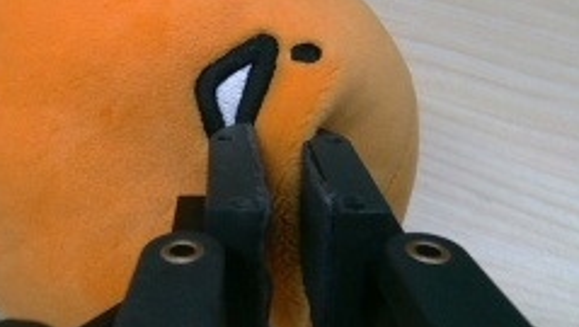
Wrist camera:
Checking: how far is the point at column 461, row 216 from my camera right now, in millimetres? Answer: 205
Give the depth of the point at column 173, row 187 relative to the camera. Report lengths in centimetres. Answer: 9.3
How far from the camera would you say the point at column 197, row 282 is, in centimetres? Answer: 6.0
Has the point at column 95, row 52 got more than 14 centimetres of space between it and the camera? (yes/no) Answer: No
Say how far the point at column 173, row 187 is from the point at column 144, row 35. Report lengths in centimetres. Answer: 2.8
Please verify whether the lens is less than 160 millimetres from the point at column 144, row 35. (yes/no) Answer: Yes
